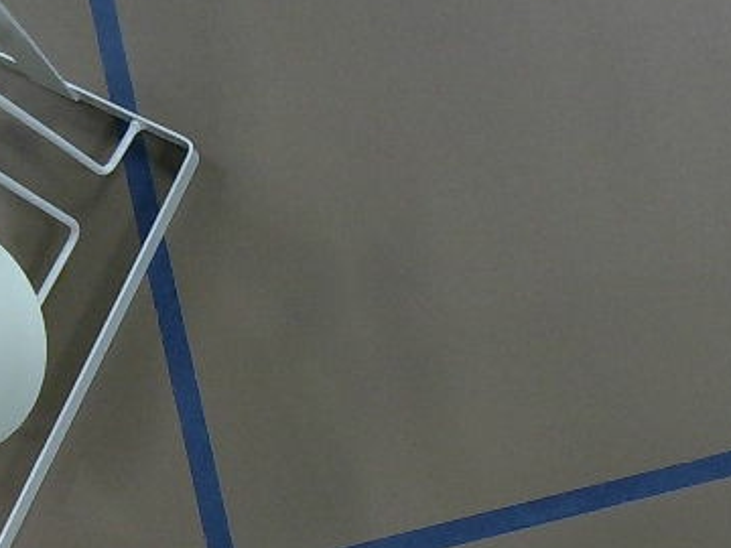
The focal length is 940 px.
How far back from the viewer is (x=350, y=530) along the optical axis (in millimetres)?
367

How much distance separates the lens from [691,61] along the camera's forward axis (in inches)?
15.73

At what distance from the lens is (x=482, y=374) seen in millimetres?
377

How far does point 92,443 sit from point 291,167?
0.136 m

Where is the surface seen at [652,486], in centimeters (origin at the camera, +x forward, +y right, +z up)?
(36.9, 11.5, -8.5)

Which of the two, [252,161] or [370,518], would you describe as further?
[252,161]

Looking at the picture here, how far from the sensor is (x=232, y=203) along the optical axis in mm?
389

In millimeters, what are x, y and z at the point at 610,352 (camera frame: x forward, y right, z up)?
(379, 99, -32)

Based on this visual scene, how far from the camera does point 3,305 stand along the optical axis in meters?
0.275

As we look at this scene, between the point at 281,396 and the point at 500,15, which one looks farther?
the point at 500,15

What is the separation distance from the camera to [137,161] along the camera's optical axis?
39.2cm

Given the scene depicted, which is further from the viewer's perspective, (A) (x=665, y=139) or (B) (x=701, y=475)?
(A) (x=665, y=139)

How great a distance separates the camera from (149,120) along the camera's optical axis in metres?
0.395

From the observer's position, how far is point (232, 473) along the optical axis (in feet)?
1.217

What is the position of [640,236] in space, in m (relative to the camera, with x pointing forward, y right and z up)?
(0.387, 0.113, 0.015)

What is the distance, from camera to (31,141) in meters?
0.394

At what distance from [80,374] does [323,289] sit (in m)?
0.100

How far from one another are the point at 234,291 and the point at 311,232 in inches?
1.55

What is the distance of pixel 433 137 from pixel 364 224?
0.047 metres

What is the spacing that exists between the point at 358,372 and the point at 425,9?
155 millimetres

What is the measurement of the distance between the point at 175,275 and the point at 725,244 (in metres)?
0.225
